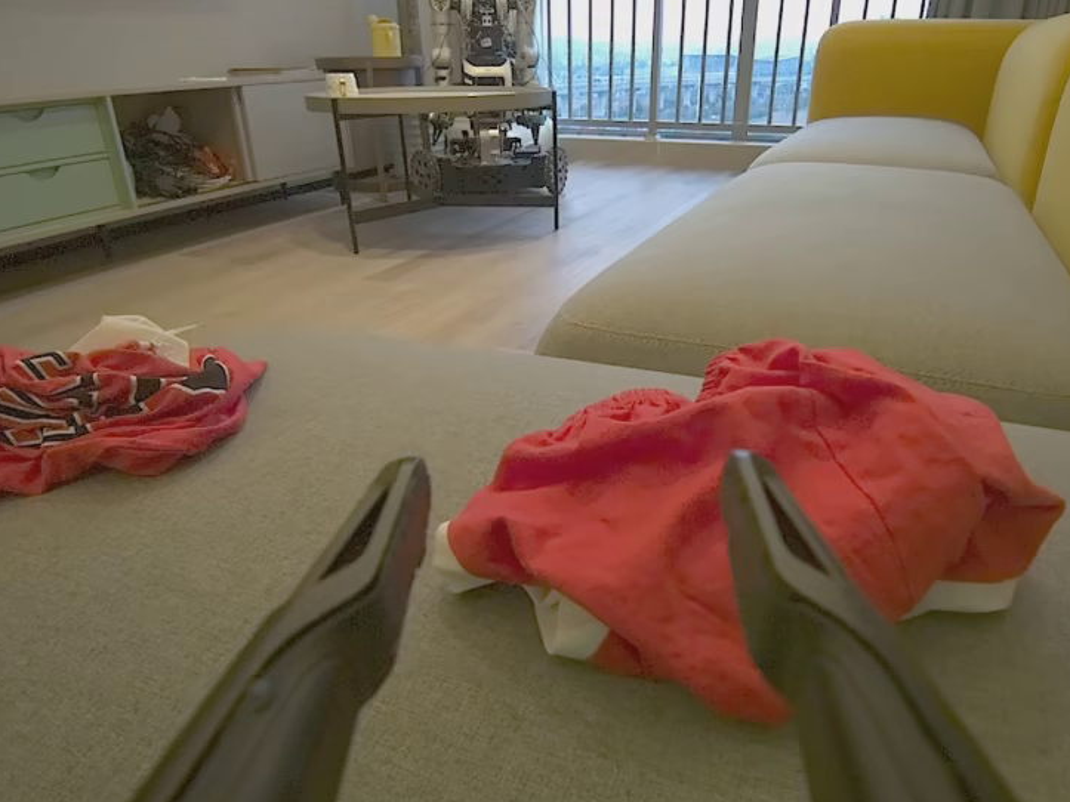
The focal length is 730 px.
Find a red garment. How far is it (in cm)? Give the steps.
Position in the image: (25, 419)
Opposite edges: (33, 354), (56, 484)
Apparent size = √((56 − 33)² + (484 − 354)²) = 132 px
Real size ≈ 7.4 cm
Distance from the camera = focal length × real size ÷ apparent size = 730 × 7.4 ÷ 132 = 40.9 cm
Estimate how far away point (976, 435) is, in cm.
26.8
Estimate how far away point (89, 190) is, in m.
2.090
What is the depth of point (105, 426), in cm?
40.6
